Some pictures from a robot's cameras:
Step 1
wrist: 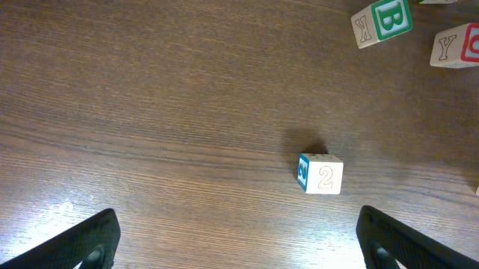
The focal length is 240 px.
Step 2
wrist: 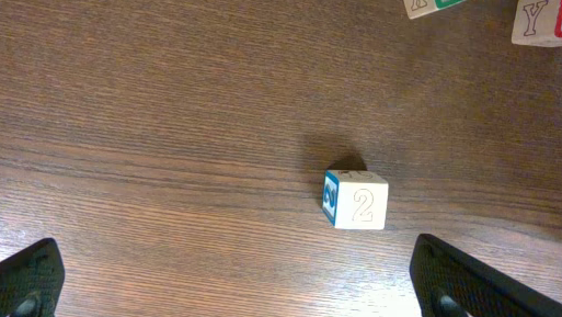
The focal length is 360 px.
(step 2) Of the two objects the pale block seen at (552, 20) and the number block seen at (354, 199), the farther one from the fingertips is the pale block.
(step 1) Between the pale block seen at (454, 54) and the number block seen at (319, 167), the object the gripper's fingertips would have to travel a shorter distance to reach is the number block.
